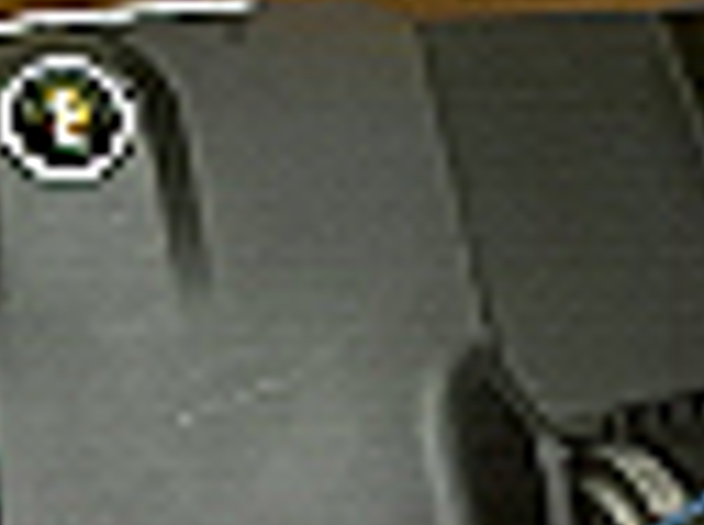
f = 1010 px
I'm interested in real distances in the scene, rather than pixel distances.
- Q: distance between the spot at (620, 206) and the spot at (586, 284)?
- roughly 55 millimeters
- How far away does the spot at (72, 94) sit from the point where this was shot?
- roughly 453 millimeters
- Is the spot at (419, 195) more distant from the camera than 700 millimeters?
- no
